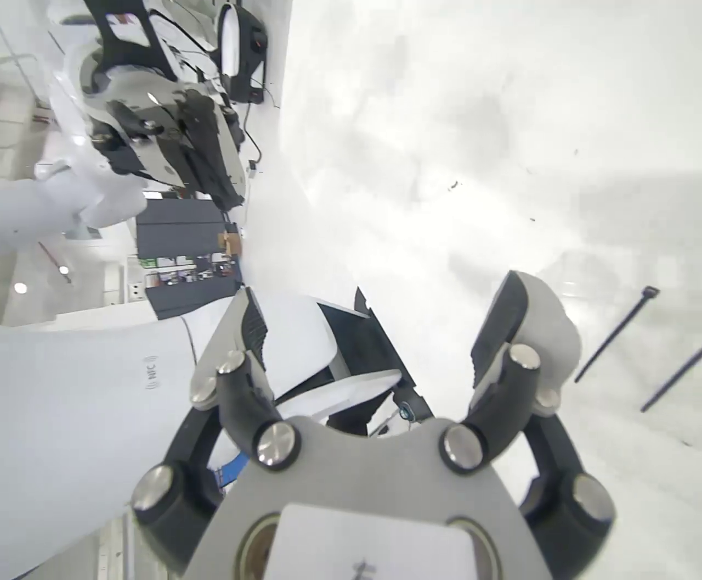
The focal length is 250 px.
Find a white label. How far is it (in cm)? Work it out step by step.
Pixel: (318, 542)
Edge pixels: (273, 542), (471, 542)
Span in pixels = 471 - 273 = 198 px
True span ≈ 3.8 cm
Distance = focal length × true span / span in pixels = 250 × 3.8 / 198 = 4.8 cm
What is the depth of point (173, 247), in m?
4.061
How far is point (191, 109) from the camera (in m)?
0.134
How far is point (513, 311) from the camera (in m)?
0.081
